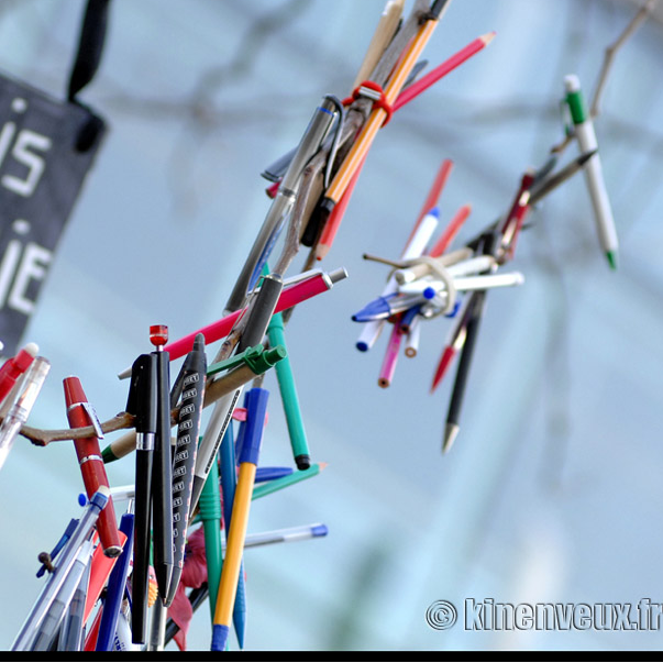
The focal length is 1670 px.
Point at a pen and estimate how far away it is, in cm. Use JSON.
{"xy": [141, 485], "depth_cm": 78.3}
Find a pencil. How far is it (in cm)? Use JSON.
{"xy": [387, 95], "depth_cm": 89.7}
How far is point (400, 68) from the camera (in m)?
0.906
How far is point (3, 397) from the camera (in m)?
0.798
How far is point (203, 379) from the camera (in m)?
0.798
